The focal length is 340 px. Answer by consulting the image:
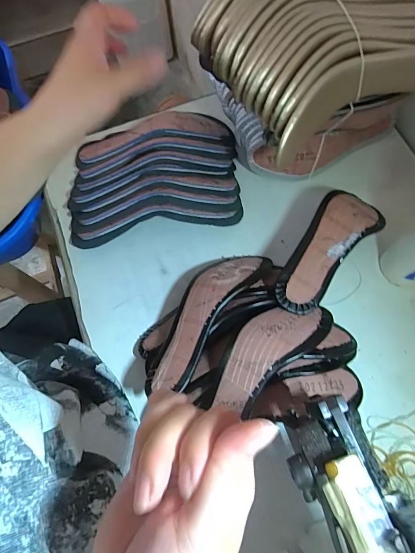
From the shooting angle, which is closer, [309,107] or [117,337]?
[309,107]

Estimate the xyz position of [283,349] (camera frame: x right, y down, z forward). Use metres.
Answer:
(0.073, 0.070, 0.323)

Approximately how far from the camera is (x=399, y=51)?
320mm

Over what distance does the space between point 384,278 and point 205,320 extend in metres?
0.240

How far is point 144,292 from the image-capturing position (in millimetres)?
446

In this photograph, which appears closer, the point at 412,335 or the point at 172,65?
the point at 412,335

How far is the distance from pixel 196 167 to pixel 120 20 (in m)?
0.176

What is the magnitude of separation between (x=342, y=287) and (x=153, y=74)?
32.0 centimetres

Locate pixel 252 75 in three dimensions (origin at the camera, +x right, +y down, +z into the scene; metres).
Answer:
(0.043, -0.191, 0.321)

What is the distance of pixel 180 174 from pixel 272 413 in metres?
0.310

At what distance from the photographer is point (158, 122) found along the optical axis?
0.485 m

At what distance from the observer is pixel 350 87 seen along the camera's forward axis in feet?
1.110

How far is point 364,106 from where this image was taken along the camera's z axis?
0.378m

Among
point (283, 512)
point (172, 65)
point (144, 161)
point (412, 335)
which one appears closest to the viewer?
point (283, 512)

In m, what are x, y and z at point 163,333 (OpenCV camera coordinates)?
(-0.052, 0.068, 0.403)

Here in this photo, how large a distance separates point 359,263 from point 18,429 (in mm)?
397

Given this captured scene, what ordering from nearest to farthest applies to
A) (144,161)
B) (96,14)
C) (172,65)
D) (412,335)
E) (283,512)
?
(96,14)
(283,512)
(412,335)
(144,161)
(172,65)

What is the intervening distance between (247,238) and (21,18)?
70.94 inches

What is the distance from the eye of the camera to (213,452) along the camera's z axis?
161 mm

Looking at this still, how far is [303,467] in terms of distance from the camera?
229mm

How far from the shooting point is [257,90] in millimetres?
322

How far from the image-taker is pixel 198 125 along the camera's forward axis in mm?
478

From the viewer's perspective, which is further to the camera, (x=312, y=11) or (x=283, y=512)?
(x=283, y=512)
